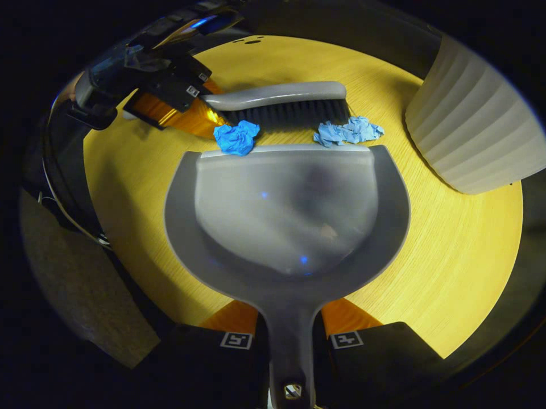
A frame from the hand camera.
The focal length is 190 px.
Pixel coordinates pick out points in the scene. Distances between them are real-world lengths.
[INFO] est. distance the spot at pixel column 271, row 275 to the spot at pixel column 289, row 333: 0.08 m
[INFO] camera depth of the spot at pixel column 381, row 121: 0.23 m
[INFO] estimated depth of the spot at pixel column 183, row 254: 0.13 m
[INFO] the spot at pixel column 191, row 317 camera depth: 0.20 m
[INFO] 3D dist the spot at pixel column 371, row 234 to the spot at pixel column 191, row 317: 0.27 m
